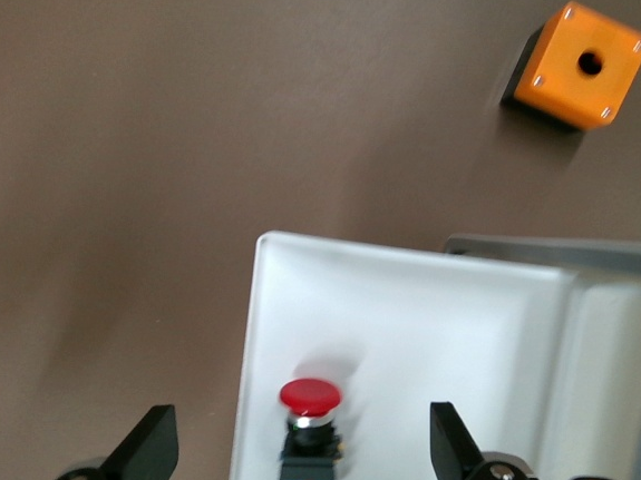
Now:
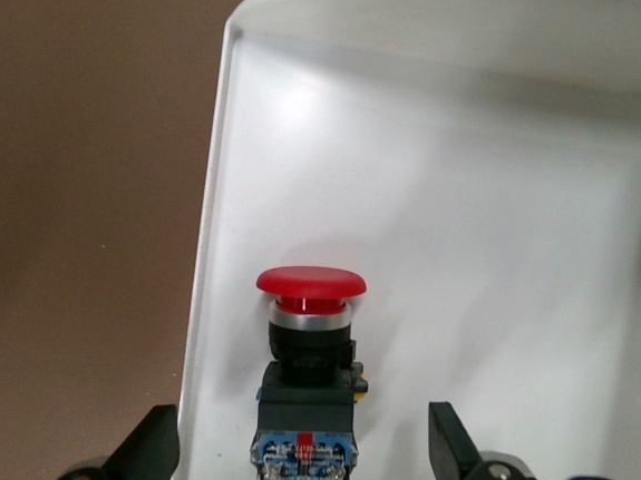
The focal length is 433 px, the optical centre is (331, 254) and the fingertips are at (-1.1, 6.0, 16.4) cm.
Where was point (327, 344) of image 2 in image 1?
[319, 433]
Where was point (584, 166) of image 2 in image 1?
[477, 314]
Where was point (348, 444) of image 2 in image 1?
out of view
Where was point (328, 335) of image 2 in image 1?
[320, 428]
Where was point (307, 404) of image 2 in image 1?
[308, 466]
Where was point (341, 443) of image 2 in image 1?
out of view
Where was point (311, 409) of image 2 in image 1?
[310, 469]
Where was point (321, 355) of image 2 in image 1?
[316, 439]
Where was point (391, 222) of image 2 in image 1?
[359, 352]
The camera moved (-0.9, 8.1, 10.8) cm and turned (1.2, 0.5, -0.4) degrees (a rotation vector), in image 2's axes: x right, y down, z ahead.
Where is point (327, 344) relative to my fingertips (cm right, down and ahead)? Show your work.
In image 1: (319, 433)
Lens distortion: small
Corrected for the turn = (319, 433) rotated by (-1.2, -0.5, 0.4) degrees = (314, 444)
Shift in y = 444 − 344 = 100 px
Pixels from centre = 444 − 254 = 190 px
Depth = (focal length × move down − pixels from centre × move ahead) / shift = (433 × 8.1 − 190 × 10.8) / 100 = (3507.3 − 2052) / 100 = 1455.3 / 100 = 14.6 cm
Right of the camera = (x − centre x) × depth / focal length = (327 − 331) × 14.6 / 433 = -0.1 cm
Down from the camera = (y − centre y) × depth / focal length = (344 − 254) × 14.6 / 433 = 3.0 cm
Offset = (right, down, depth) − fingertips = (-0.1, 3.0, 14.6) − (-1.1, 6.0, 16.4) = (1.0, -3.0, -1.8) cm
Would the fingertips close on that exact spot? no
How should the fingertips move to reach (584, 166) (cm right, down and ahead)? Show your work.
In image 1: (477, 314)
Lens distortion: small
Corrected for the turn = (477, 314) rotated by (-1.2, -0.5, 0.4) degrees = (473, 324)
Shift in y = 324 − 166 = 158 px
Pixels from centre = 324 − 254 = 70 px
Depth = (focal length × move down − pixels from centre × move ahead) / shift = (433 × 8.1 − 70 × 10.8) / 158 = (3507.3 − 756) / 158 = 2751.3 / 158 = 17.4 cm
Right of the camera = (x − centre x) × depth / focal length = (584 − 331) × 17.4 / 433 = 10.2 cm
Down from the camera = (y − centre y) × depth / focal length = (166 − 254) × 17.4 / 433 = -3.5 cm
Offset = (right, down, depth) − fingertips = (10.2, -3.5, 17.4) − (-1.1, 6.0, 16.4) = (11.3, -9.5, 1.0) cm
Would the fingertips close on that exact spot? no
